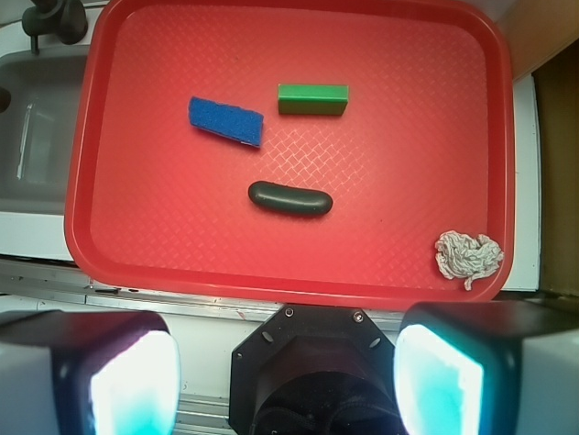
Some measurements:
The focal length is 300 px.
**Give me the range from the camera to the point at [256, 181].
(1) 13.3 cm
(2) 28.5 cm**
(2) 28.5 cm

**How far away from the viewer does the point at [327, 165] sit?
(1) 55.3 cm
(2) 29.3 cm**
(2) 29.3 cm

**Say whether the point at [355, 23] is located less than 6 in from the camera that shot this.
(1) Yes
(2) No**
(2) No

